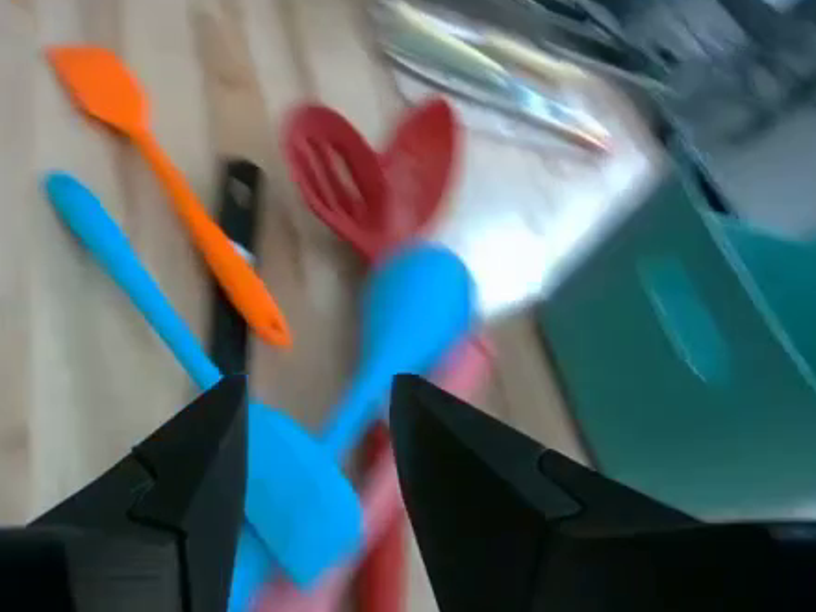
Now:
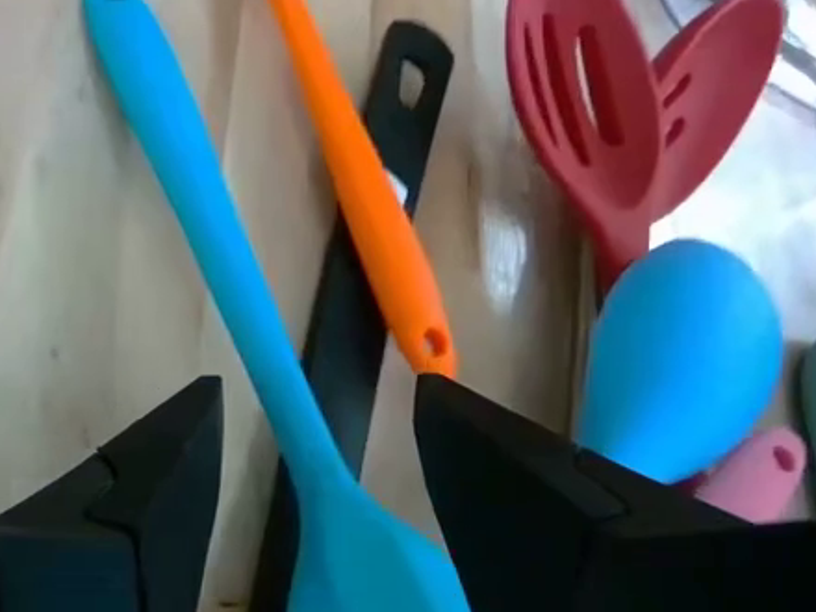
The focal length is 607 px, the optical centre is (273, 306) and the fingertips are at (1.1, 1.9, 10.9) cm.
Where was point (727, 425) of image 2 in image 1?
[443, 339]
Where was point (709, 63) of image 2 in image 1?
[418, 150]
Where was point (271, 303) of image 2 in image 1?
[183, 323]
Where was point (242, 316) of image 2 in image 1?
[169, 333]
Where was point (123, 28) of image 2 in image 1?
[71, 200]
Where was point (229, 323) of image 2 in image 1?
[163, 337]
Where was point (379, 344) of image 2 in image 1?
[242, 332]
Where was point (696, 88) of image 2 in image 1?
[415, 164]
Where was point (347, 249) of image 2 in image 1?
[219, 289]
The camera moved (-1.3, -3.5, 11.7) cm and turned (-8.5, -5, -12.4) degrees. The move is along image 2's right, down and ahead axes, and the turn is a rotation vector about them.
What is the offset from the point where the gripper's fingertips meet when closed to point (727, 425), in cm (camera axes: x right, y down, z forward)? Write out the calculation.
In image 1: (443, 339)
Lens distortion: small
With the camera's turn undone = (443, 339) rotated by (8.5, 5, 12.4) degrees = (499, 292)
Shift in x = 499 - 727 = -228 px
Pixels from centre = 499 - 273 = 226 px
Depth = (focal length · move right - pixels from centre · move ahead) / shift = (607 · (-1.3) - 226 · 11.7) / (-228) = (-789.1 - 2644.2) / (-228) = -3433.3 / (-228) = 15.1 cm
Right of the camera ≈ 11.5 cm
Down from the camera ≈ 3.0 cm
Offset = (right, down, depth) - fingertips = (11.5, 3.0, 15.1) - (1.1, 1.9, 10.9) = (10.4, 1.1, 4.2) cm
Between the fingers? no
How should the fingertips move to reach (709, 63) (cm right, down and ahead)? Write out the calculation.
In image 1: (418, 150)
Lens distortion: small
With the camera's turn undone = (418, 150) rotated by (8.5, 5, 12.4) degrees = (527, 88)
Shift in x = 527 - 709 = -182 px
Pixels from centre = 527 - 273 = 254 px
Depth = (focal length · move right - pixels from centre · move ahead) / shift = (607 · (-1.3) - 254 · 11.7) / (-182) = (-789.1 - 2971.8) / (-182) = -3760.9 / (-182) = 20.7 cm
Right of the camera ≈ 15.1 cm
Down from the camera ≈ -8.4 cm
Offset = (right, down, depth) - fingertips = (15.1, -8.4, 20.7) - (1.1, 1.9, 10.9) = (14.0, -10.3, 9.8) cm
Between the fingers? no
